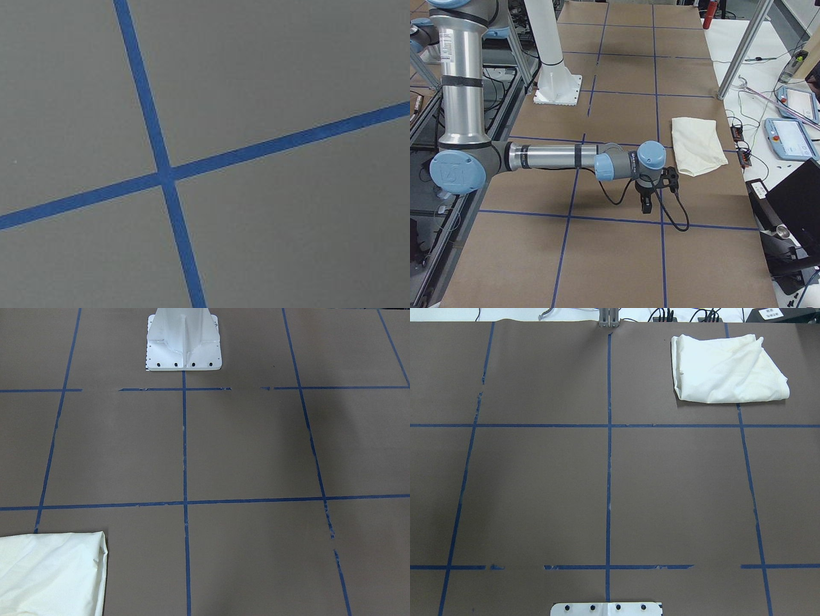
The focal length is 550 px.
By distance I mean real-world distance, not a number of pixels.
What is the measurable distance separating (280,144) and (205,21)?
0.110m

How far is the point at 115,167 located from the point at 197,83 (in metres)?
0.089

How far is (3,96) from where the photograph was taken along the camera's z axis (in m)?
0.432

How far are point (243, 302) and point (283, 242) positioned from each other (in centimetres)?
5.2

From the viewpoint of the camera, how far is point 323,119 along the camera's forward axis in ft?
1.350

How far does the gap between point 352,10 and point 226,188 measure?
165 millimetres

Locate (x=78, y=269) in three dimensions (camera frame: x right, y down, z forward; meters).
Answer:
(-0.093, 0.084, 0.423)

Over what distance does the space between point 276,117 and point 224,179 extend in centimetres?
6.0

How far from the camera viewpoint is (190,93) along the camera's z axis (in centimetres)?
42.0

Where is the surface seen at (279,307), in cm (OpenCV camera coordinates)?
(5.4, 11.1, 41.0)

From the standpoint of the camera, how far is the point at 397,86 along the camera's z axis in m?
0.407

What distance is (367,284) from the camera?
405 mm

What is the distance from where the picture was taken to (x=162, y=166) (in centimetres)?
42.1

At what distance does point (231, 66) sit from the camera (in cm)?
41.8

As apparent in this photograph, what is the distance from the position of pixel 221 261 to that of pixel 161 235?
0.158 ft

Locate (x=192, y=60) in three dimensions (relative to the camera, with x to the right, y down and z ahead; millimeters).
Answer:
(-10, -72, 421)

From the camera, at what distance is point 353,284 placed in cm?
40.6

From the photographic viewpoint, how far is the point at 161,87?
0.422m
